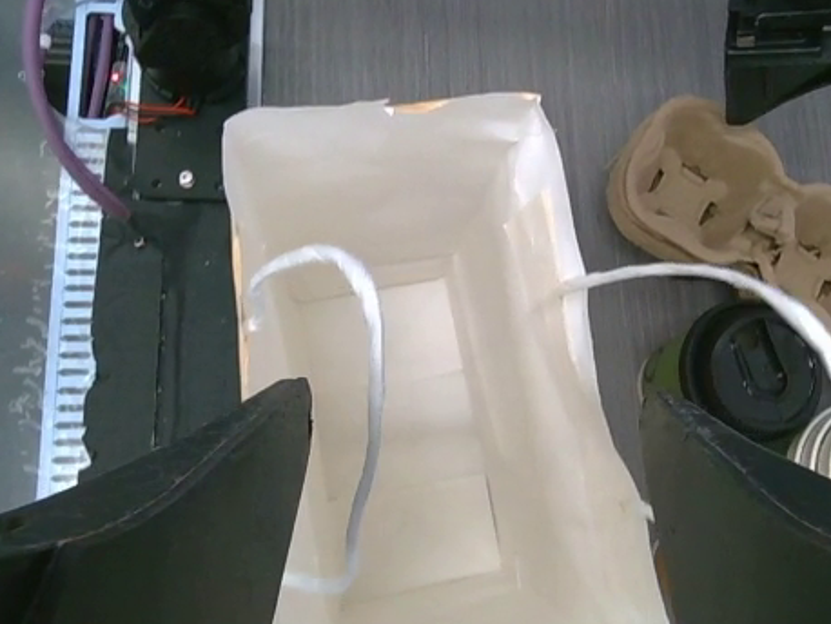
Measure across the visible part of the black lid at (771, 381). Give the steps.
Real size ≈ 8.7 cm
Edge pixels: (692, 329), (816, 411)
Size in the image = √((816 - 692)² + (411 - 329)²) = 149 px
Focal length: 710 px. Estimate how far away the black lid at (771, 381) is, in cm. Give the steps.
Distance = focal length · real size / size in the image = 710 · 8.7 / 149 = 41.5 cm
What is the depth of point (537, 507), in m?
0.37
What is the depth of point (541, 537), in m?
0.37
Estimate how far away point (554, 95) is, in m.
0.55
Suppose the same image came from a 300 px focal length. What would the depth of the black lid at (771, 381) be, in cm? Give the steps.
Distance = focal length · real size / size in the image = 300 · 8.7 / 149 = 17.5 cm
